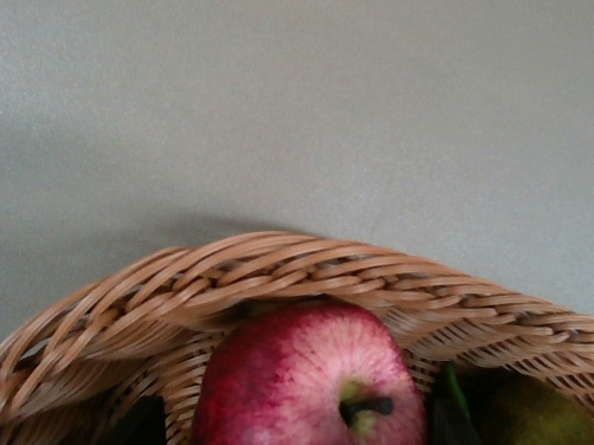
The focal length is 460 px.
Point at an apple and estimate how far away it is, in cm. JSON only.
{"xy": [307, 431], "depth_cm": 12.3}
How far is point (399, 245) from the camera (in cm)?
21.3
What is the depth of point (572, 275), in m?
0.237
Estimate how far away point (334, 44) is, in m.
0.196
